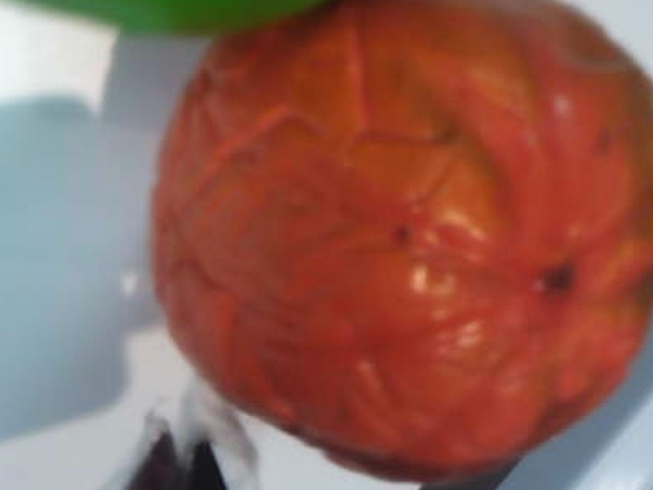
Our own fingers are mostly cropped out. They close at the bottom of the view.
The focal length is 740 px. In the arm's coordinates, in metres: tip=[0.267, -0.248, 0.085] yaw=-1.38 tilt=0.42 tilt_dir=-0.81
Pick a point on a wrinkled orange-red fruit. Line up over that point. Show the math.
Wrinkled orange-red fruit: at (412, 189)
Spot straight below the gripper: (108, 295)
Error right in the picture ≈ 0.022 m
Error up in the picture ≈ 0.039 m
Picture right, in the arm's axes = (cos(yaw), sin(yaw)) = (cos(-1.38), sin(-1.38)) = (0.190, -0.982)
Picture up, in the arm's axes = (-sin(yaw), cos(yaw)) = (0.982, 0.190)
Move = error right · picture right + error up · picture up = 0.022 · (0.190, -0.982) + 0.039 · (0.982, 0.190) = (0.042, -0.014) m
Goal = tip + move = (0.267, -0.248) + (0.042, -0.014) = (0.309, -0.262) m
Length of the move = √(0.042² + (-0.014)²) = 0.044 m
Lined up before moving (within 0.02 m)? 0.044 ≥ 0.02, so no
